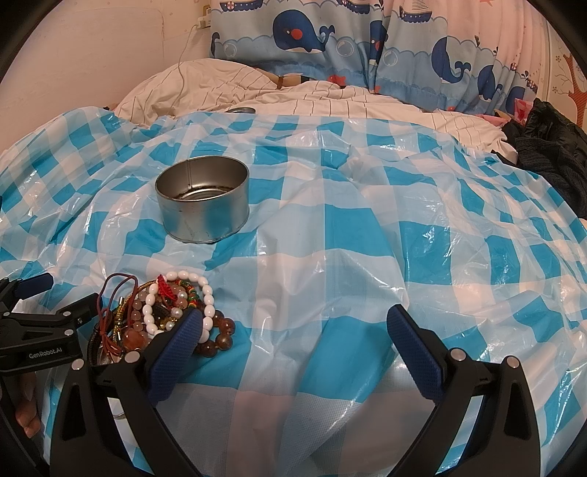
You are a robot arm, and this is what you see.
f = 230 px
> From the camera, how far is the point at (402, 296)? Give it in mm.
134
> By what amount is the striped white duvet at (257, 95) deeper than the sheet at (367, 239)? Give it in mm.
533
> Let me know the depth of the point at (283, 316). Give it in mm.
151
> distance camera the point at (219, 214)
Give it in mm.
194
